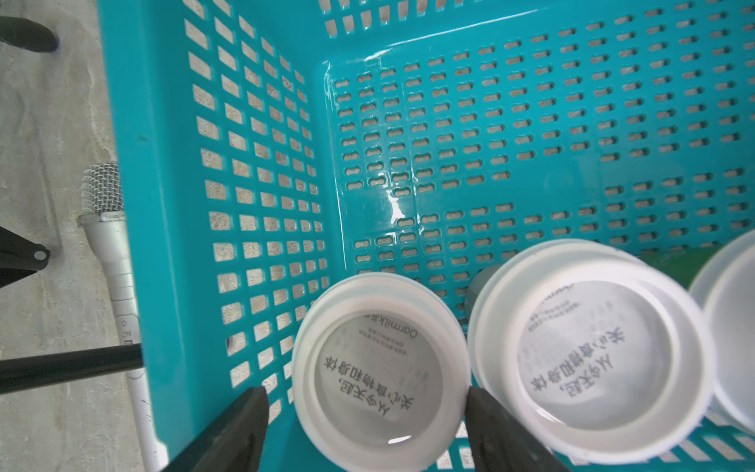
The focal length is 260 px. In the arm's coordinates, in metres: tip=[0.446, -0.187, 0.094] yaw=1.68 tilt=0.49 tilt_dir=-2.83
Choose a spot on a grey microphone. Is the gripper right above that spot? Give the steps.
Grey microphone: at (107, 228)
Where the gripper would land: (381, 328)
Gap right in the picture ≈ -0.151 m
Gap up in the picture ≈ 0.061 m
Picture right, in the arm's axes = (cos(yaw), sin(yaw)) = (cos(1.68), sin(1.68)) = (-0.109, 0.994)
Picture up, in the arm's axes = (-sin(yaw), cos(yaw)) = (-0.994, -0.109)
Move = gap right × picture right + gap up × picture up = -0.151 × (-0.109, 0.994) + 0.061 × (-0.994, -0.109) = (-0.044, -0.157) m
New position = tip + move = (0.446, -0.187) + (-0.044, -0.157) = (0.402, -0.344) m
Length of the move = √((-0.044)² + (-0.157)²) = 0.163 m
Lined up (within 0.02 m)? 0.163 ≥ 0.02, so no
